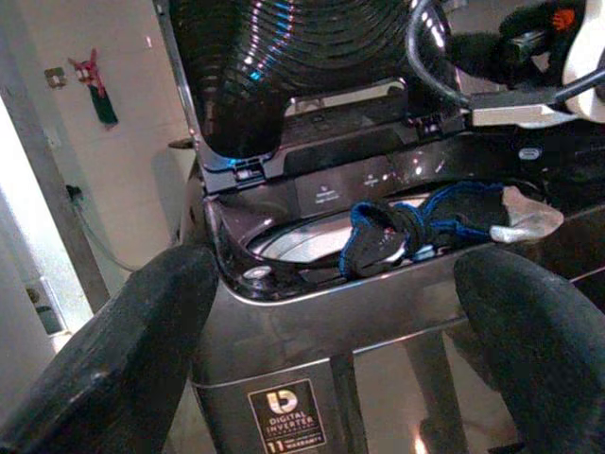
Give me the range from the camera to the spot at pixel (374, 130). Round it.
Roughly 0.64 m.

How much is the distance from the spot at pixel (399, 14) to the spot at pixel (336, 375)? Round it.
Roughly 0.55 m.

Find which of the spot at pixel (336, 375) and the spot at pixel (399, 14) lies farther from the camera.
The spot at pixel (399, 14).

How far from the camera would you say the spot at pixel (44, 381) is? Round it.
Roughly 0.06 m.

So how far is the spot at pixel (374, 130) from the spot at pixel (364, 61)? Round it.
Roughly 0.11 m.

Depth to the spot at pixel (268, 45), please. Round it.
Roughly 0.54 m.

Tell me the distance from the viewpoint to the spot at pixel (374, 385). Round it.
Roughly 0.30 m.

